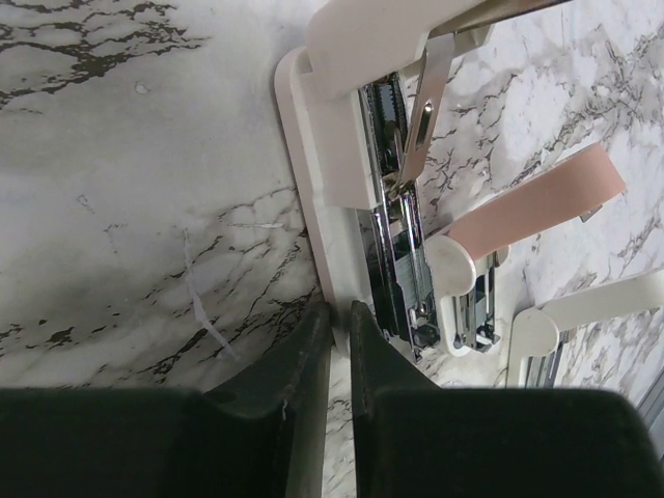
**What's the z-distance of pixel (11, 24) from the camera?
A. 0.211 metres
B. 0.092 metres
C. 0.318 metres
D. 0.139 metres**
B. 0.092 metres

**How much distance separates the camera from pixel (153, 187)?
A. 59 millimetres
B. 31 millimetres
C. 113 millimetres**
C. 113 millimetres

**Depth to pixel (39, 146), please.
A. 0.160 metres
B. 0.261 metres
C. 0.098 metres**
C. 0.098 metres

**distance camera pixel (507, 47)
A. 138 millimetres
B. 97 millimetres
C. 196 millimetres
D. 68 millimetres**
C. 196 millimetres

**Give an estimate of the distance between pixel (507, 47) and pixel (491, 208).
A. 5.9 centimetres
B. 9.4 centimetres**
B. 9.4 centimetres

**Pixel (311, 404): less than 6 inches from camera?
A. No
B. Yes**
B. Yes

